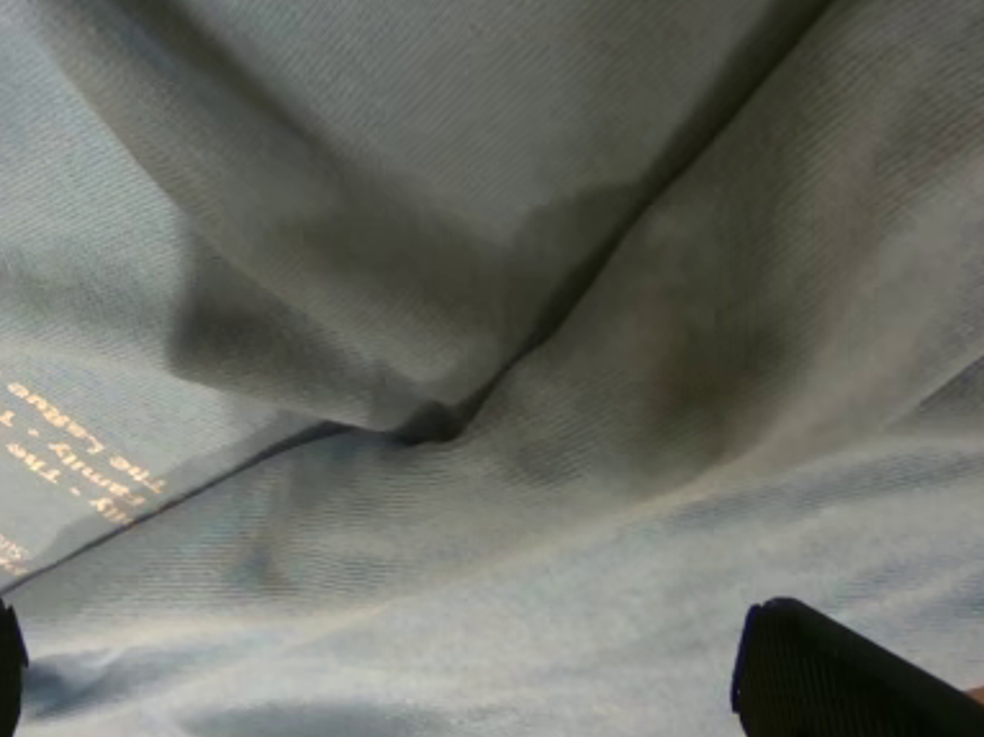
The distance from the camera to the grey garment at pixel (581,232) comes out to 0.113 meters.
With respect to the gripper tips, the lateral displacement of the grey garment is 0.028 meters right.
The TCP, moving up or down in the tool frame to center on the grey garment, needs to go 0.037 meters up.
